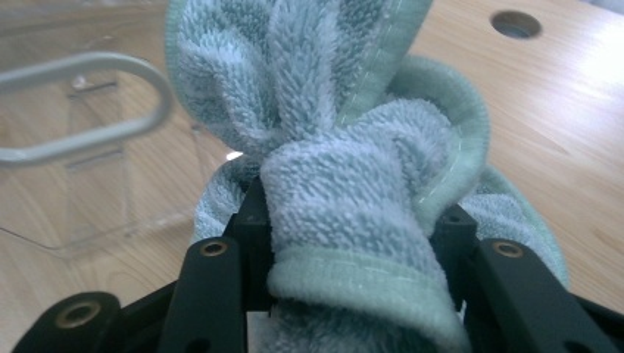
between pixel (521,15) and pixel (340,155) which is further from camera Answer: Pixel (521,15) is deeper.
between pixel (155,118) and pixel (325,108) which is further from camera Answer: Pixel (155,118) is deeper.
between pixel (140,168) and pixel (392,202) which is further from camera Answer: Pixel (140,168) is deeper.
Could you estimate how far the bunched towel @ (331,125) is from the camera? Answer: The bunched towel @ (331,125) sits about 7.8cm away.
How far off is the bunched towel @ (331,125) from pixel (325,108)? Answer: Roughly 0.4cm in a straight line.
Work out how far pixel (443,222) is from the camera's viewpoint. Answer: Roughly 7.5cm.
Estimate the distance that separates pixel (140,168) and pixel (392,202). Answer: 22.9cm or so.
